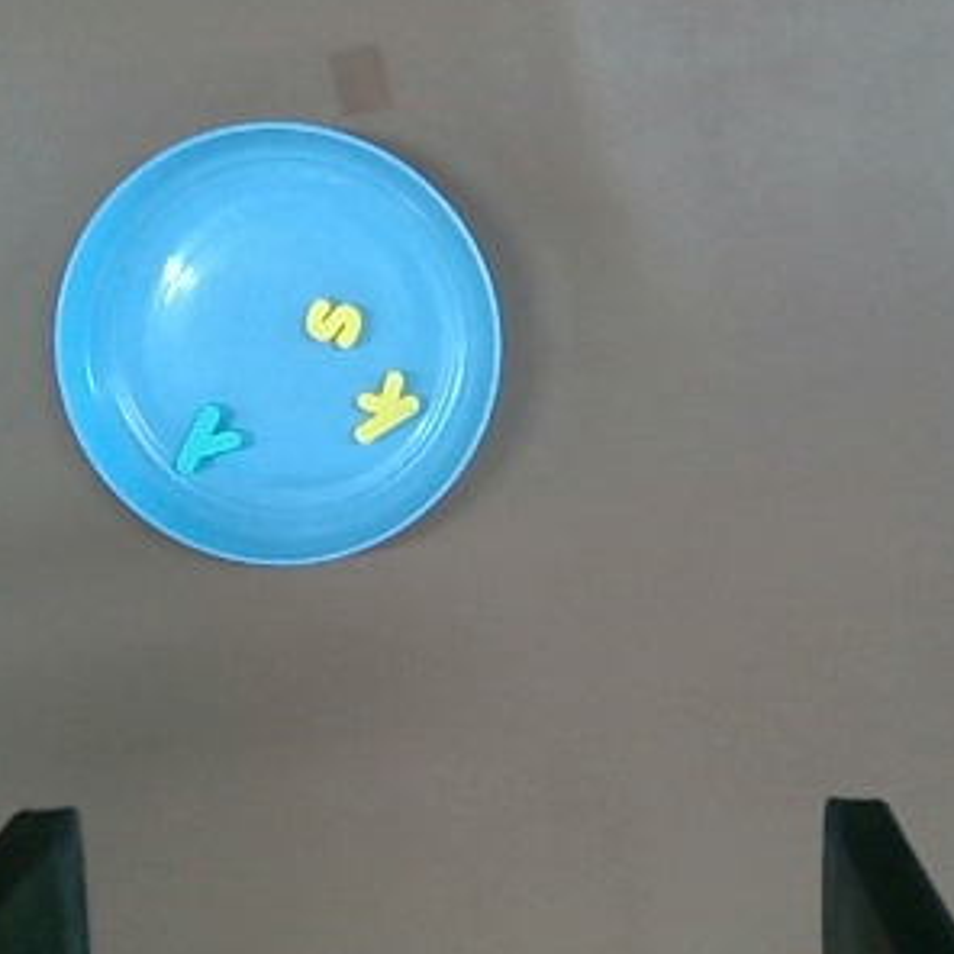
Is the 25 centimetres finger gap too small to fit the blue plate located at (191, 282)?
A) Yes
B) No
B
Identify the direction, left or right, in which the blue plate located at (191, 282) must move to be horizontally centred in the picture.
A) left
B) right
B
